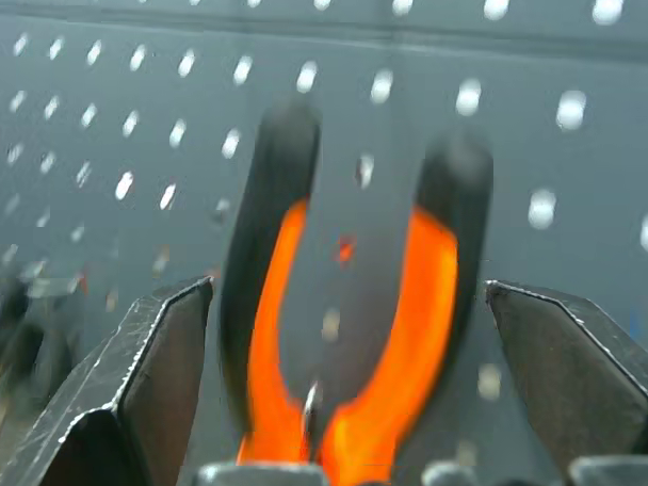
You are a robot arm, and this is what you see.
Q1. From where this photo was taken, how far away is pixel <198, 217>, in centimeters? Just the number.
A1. 16

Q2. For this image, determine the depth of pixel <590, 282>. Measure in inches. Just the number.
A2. 5

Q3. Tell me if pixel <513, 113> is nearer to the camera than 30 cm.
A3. yes

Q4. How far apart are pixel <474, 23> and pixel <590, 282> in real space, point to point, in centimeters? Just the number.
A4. 9

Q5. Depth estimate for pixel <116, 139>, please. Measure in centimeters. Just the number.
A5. 18

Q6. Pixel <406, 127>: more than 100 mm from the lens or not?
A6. yes

